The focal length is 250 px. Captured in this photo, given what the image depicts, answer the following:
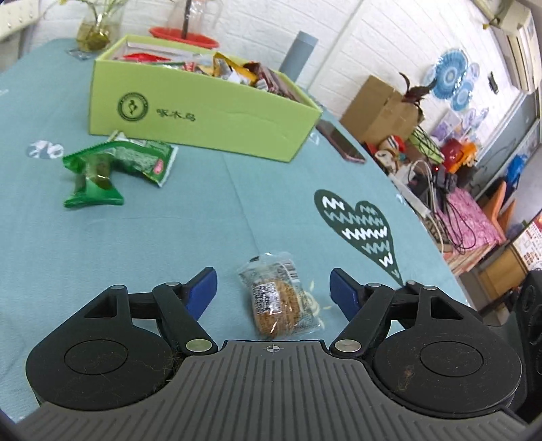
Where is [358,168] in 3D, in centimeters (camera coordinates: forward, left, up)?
(48.7, -16.6, 9.0)

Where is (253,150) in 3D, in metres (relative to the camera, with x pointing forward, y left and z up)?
(0.324, 0.030, 0.082)

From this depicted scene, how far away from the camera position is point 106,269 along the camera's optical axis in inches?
5.92

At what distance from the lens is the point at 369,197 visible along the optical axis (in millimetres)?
419

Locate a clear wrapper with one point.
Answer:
[276, 301]

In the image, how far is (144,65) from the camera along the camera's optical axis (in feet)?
0.63

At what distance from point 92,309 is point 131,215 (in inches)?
5.42

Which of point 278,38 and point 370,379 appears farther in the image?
point 278,38

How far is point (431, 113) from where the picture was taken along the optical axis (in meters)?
1.10

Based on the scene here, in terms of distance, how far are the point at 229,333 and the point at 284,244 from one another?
0.11m

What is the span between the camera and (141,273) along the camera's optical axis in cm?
16.4

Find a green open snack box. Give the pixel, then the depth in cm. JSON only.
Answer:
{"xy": [203, 112], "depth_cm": 25.8}

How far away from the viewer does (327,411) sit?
3.9 cm

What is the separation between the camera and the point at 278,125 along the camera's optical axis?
30.4 cm

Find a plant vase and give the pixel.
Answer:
(95, 31)

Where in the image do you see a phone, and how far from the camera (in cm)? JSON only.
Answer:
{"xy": [339, 141], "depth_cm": 52.5}

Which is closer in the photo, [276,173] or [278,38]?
[276,173]

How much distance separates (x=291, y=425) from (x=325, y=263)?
0.23 meters

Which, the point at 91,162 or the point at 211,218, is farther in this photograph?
the point at 211,218

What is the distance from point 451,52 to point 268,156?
47.07 inches

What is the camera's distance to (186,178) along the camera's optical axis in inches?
9.89
